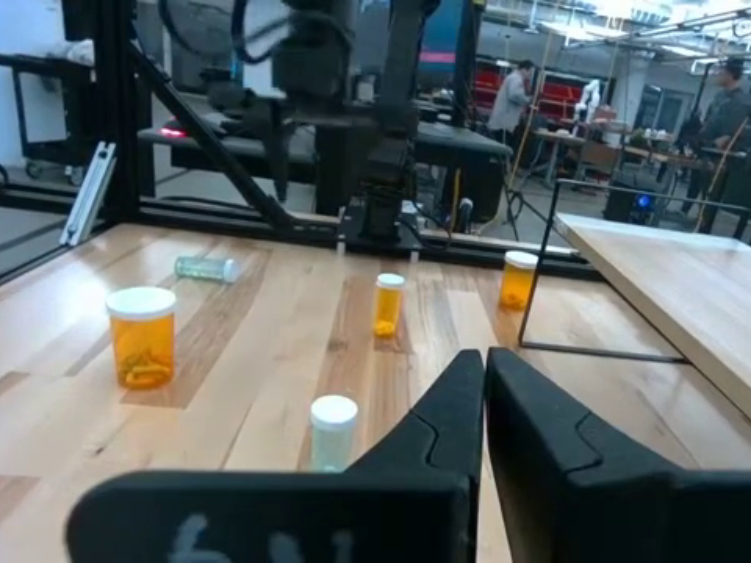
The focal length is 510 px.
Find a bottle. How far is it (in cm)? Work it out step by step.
Pixel: (208, 268)
Edges: (175, 268), (236, 270)
Apparent size = sqrt((236 - 175)**2 + (270 - 268)**2) = 61 px
Actual size ~ 7.1 cm
Distance = focal length * actual size / apparent size = 510 * 7.1 / 61 = 59.4 cm
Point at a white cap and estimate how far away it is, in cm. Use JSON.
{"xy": [136, 304], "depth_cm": 35.8}
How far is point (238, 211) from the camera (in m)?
0.771
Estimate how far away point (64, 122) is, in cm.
355.3
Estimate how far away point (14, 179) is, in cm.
74.5
